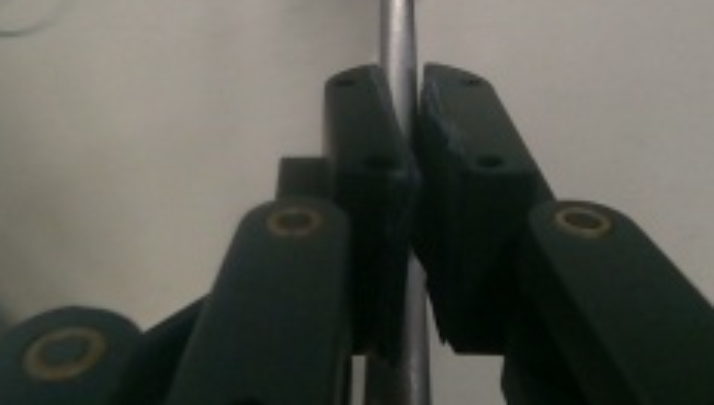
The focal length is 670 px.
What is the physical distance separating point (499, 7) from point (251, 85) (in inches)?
2.26

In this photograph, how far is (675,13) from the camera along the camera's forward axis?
15.6 centimetres

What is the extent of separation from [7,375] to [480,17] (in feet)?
0.390

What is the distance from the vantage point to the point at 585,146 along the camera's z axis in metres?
0.149

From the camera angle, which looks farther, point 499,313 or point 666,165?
point 666,165

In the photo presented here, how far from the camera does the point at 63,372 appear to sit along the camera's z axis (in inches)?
2.42

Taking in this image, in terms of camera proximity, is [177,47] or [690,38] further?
[690,38]

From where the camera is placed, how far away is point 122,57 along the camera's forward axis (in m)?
0.133

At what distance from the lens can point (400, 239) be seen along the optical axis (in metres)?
0.087

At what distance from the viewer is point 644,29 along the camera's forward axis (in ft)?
0.506

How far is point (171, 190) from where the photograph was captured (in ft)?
0.436

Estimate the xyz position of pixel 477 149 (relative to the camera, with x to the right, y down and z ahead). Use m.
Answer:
(0.016, -0.007, 0.087)

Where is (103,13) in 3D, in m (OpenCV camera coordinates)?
(-0.051, -0.038, 0.134)

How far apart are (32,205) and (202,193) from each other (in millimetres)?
32

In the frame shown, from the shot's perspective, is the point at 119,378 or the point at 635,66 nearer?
the point at 119,378

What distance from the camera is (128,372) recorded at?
6.3 centimetres

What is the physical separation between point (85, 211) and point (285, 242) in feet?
0.228
